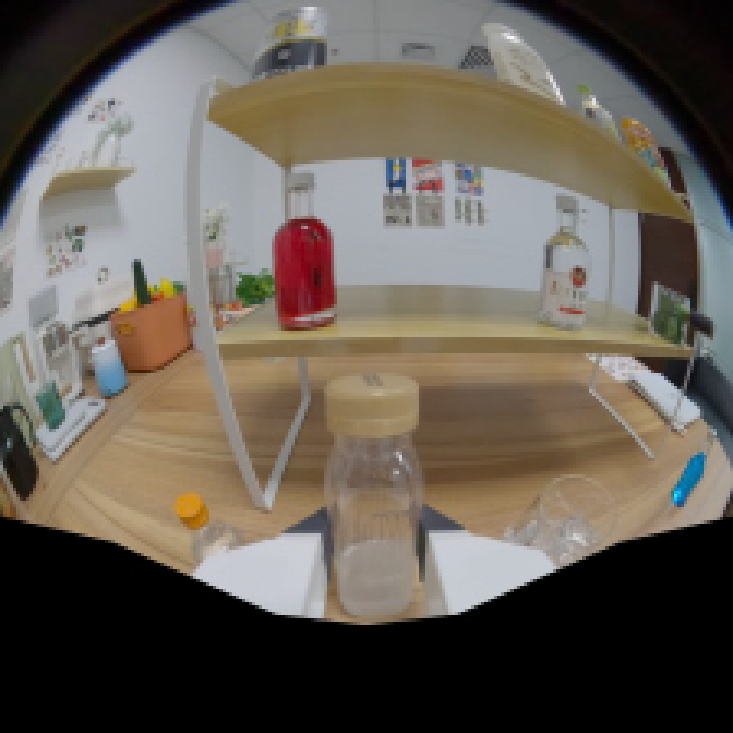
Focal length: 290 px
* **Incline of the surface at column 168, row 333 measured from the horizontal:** 82°
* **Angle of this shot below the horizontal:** 24°
